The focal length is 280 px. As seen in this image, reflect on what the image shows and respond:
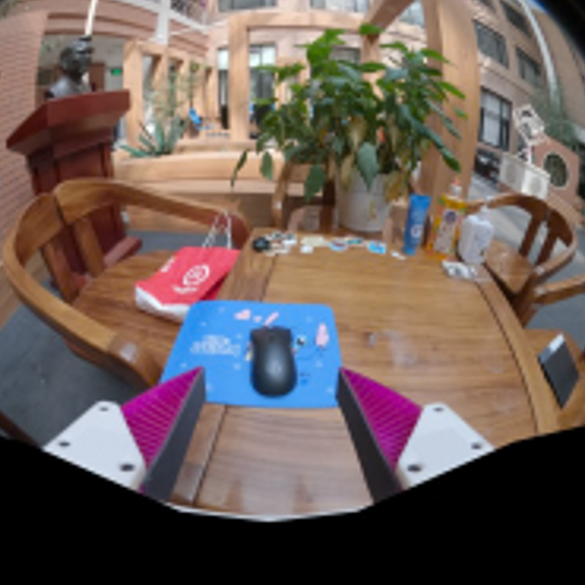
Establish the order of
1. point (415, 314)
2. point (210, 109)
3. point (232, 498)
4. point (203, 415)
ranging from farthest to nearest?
1. point (210, 109)
2. point (415, 314)
3. point (203, 415)
4. point (232, 498)

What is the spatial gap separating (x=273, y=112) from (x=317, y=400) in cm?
109.3

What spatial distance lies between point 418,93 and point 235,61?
159.53 inches

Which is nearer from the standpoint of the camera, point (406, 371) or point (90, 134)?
point (406, 371)

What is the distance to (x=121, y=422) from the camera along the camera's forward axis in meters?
0.085

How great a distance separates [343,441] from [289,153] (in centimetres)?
107.6

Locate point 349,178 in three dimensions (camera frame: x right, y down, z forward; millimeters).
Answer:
(220, -420, 959)

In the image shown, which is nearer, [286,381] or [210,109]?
[286,381]

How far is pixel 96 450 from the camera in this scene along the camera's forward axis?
0.208ft

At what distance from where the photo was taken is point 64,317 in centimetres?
39.1

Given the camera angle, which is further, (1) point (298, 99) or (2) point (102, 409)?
(1) point (298, 99)

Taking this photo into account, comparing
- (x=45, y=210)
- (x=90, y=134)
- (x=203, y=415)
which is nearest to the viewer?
(x=203, y=415)

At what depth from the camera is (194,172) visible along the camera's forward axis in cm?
201.4

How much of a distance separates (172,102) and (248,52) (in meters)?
2.141

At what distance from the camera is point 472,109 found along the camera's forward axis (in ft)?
3.783

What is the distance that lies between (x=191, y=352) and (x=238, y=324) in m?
0.095

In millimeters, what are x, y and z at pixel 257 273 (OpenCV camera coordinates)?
(-73, -40, 578)

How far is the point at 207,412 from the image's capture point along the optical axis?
0.323 metres

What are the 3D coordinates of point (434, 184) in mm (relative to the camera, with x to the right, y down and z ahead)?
(955, -681, 1548)

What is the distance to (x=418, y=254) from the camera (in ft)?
2.270

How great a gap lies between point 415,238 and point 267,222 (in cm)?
128.1

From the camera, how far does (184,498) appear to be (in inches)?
8.74

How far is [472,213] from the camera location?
1216 millimetres
